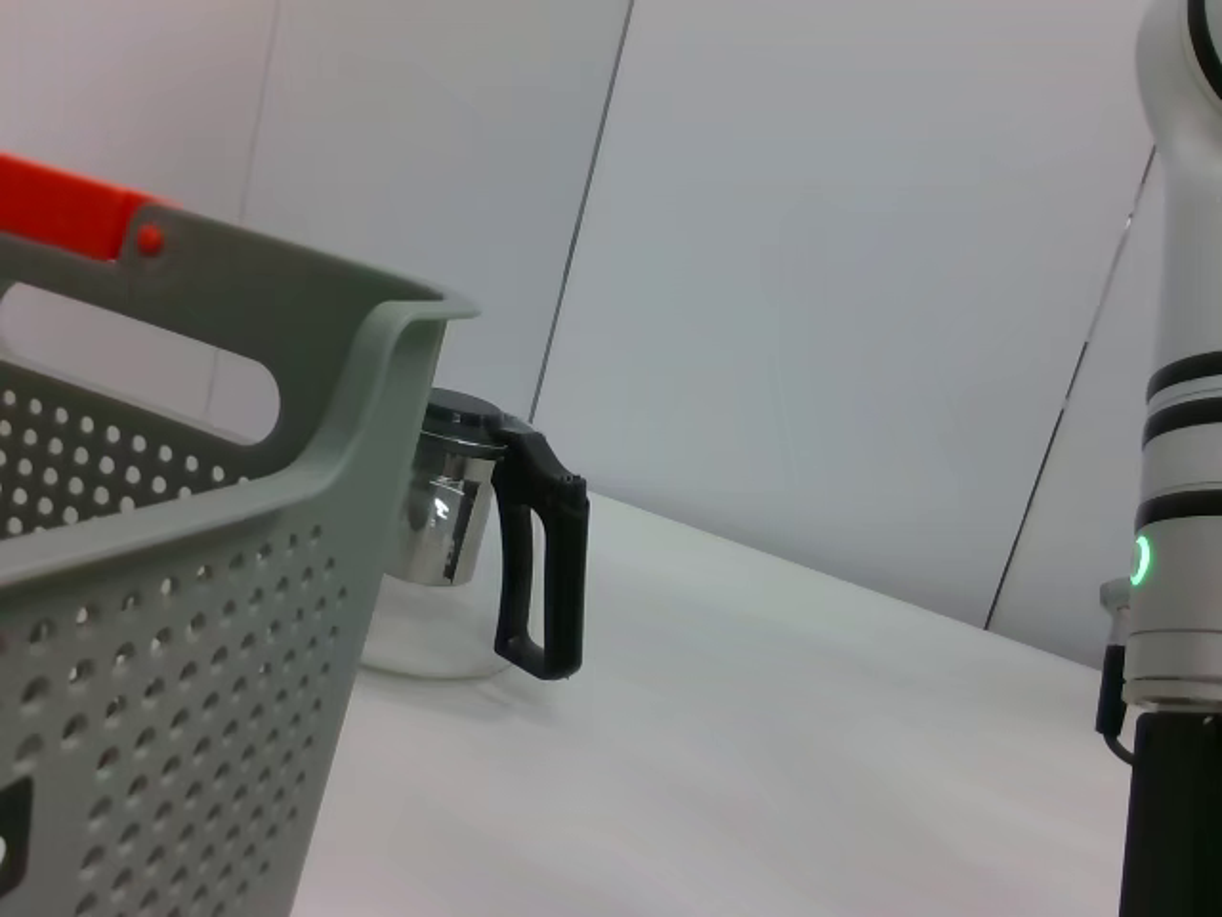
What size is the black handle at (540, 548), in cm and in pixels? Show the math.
Real size ≈ 10.7 cm
Edge pixels: (540, 434), (540, 677)
Size in the image = 677 − 434 = 243 px
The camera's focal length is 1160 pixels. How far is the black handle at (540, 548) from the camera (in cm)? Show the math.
Distance from the camera = focal length × real size ÷ size in the image = 1160 × 10.7 ÷ 243 = 51.1 cm
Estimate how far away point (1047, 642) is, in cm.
84.8
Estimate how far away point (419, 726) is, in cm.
48.1
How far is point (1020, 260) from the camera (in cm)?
80.7
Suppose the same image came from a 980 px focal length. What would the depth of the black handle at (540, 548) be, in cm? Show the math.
Distance from the camera = focal length × real size ÷ size in the image = 980 × 10.7 ÷ 243 = 43.2 cm
